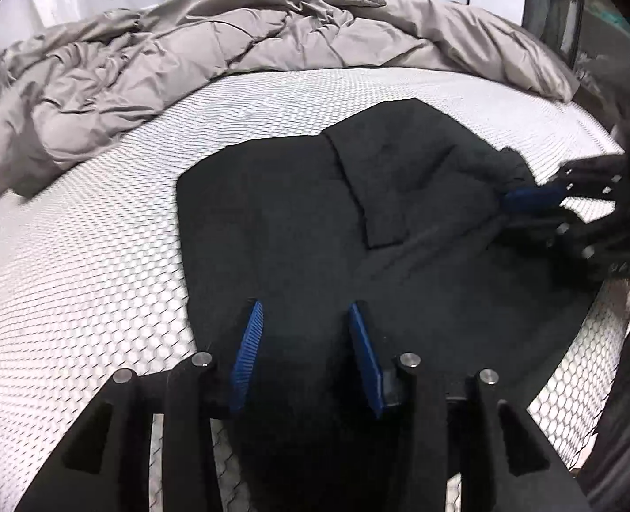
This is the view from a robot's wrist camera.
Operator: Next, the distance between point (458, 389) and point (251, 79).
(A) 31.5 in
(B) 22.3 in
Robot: B
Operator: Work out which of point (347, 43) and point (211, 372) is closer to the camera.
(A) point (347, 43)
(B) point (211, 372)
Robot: B
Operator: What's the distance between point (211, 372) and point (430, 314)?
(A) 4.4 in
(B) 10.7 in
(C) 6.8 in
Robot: A
